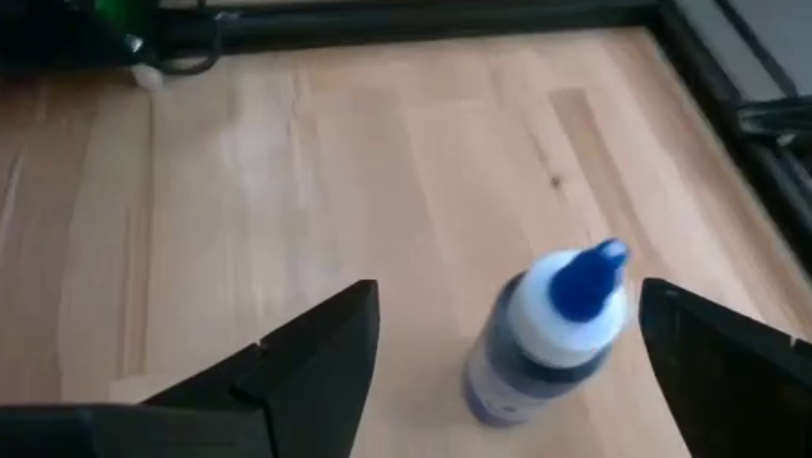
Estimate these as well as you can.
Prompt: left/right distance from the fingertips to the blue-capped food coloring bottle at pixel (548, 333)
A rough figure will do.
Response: Right 9 mm.

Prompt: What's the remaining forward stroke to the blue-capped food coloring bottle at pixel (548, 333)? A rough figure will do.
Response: 7 mm.

